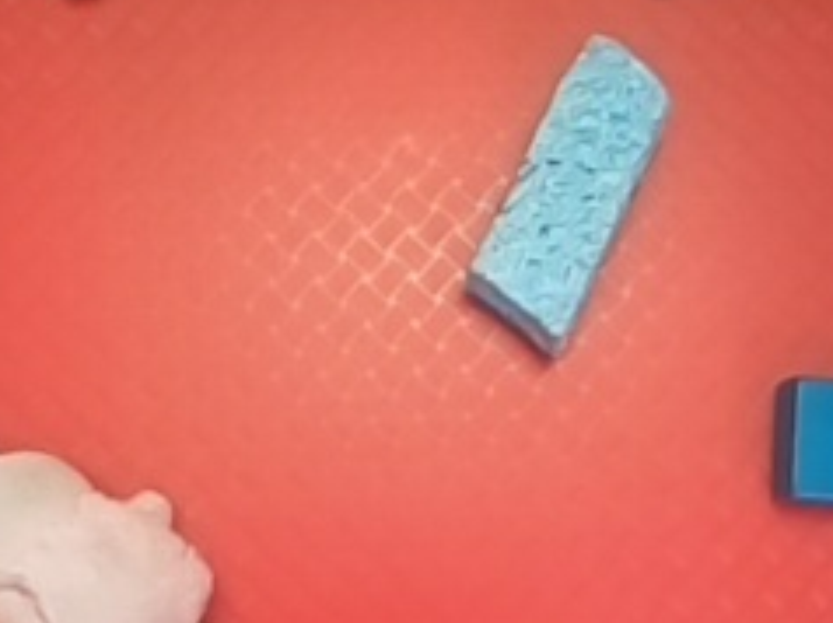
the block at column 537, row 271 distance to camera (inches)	10.4
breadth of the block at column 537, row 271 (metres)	0.026
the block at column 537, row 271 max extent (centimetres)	6.8
